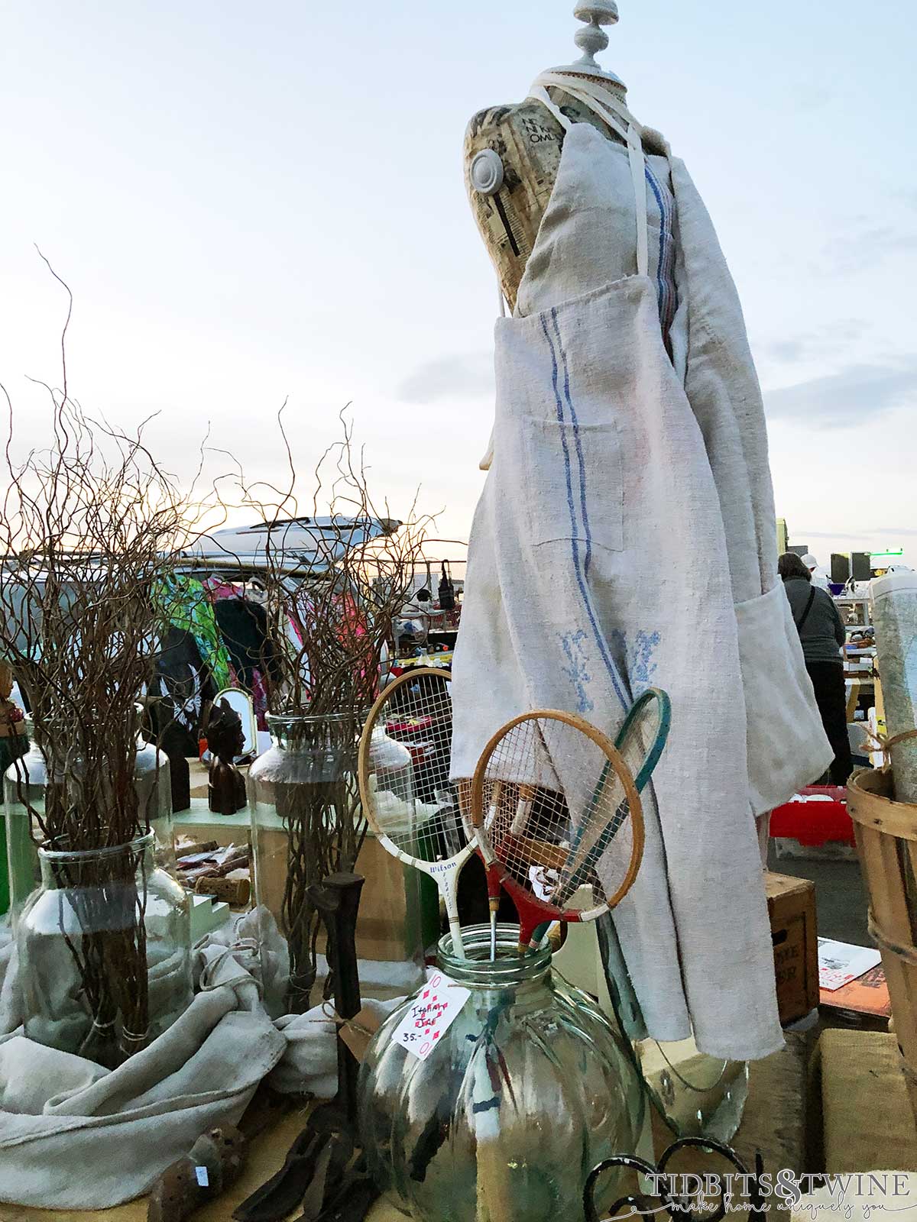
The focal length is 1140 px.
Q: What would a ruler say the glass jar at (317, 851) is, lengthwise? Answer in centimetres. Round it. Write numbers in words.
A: Forty-one centimetres.
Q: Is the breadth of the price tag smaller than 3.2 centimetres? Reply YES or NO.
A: NO.
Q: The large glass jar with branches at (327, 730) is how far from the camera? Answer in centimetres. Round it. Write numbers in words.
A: One hundred sixty-five centimetres.
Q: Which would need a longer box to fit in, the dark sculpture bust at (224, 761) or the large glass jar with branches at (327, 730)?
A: The large glass jar with branches.
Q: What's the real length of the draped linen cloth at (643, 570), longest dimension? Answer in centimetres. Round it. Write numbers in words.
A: One hundred twelve centimetres.
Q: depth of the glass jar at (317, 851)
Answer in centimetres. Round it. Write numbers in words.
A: One hundred sixty-one centimetres.
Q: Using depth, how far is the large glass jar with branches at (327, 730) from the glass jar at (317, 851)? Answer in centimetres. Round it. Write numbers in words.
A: Seventeen centimetres.
